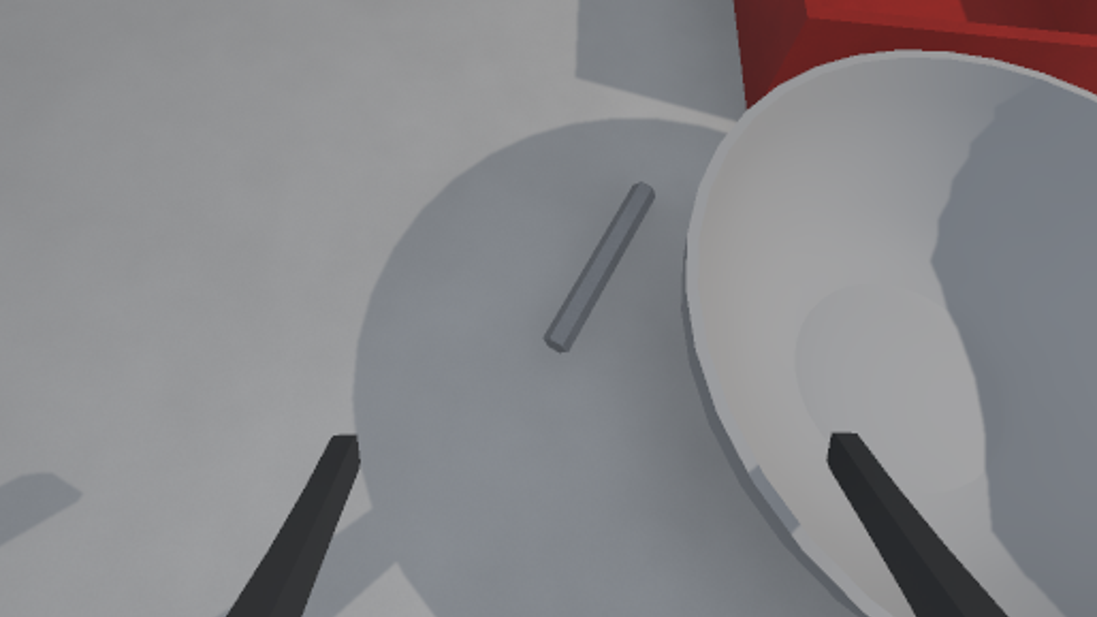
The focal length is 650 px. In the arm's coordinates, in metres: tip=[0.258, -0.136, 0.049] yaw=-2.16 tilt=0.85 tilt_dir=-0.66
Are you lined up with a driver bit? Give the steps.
Driver bit: pixel (598, 270)
Where the gripper would land if lowered straight down: (565, 487)
Gap right in the image ≈ 0.011 m
Gap up in the image ≈ 0.068 m
Image right, in the arm's axes = (cos(yaw), sin(yaw)) = (cos(-2.16), sin(-2.16)) = (-0.556, -0.831)
Image up, in the arm's axes = (-sin(yaw), cos(yaw)) = (0.831, -0.556)
Move = gap right · image right + gap up · image up = 0.011 · (-0.556, -0.831) + 0.068 · (0.831, -0.556) = (0.050, -0.047) m
Goal = tip + move = (0.258, -0.136) + (0.050, -0.047) = (0.308, -0.183) m
Length of the move = √(0.050² + (-0.047)²) = 0.069 m
Lined up (within 0.02 m)? 0.069 ≥ 0.02, so no
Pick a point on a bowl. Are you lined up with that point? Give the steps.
Bowl: pixel (978, 338)
Where the gripper would land if lowered straight down: (565, 487)
Gap right in the image ≈ 0.142 m
Gap up in the image ≈ 0.049 m
Image right, in the arm's axes = (cos(yaw), sin(yaw)) = (cos(-2.16), sin(-2.16)) = (-0.556, -0.831)
Image up, in the arm's axes = (-sin(yaw), cos(yaw)) = (0.831, -0.556)
Move = gap right · image right + gap up · image up = 0.142 · (-0.556, -0.831) + 0.049 · (0.831, -0.556) = (-0.038, -0.145) m
Goal = tip + move = (0.258, -0.136) + (-0.038, -0.145) = (0.220, -0.281) m
Length of the move = √((-0.038)² + (-0.145)²) = 0.150 m
Lined up (within 0.02 m)? 0.150 ≥ 0.02, so no
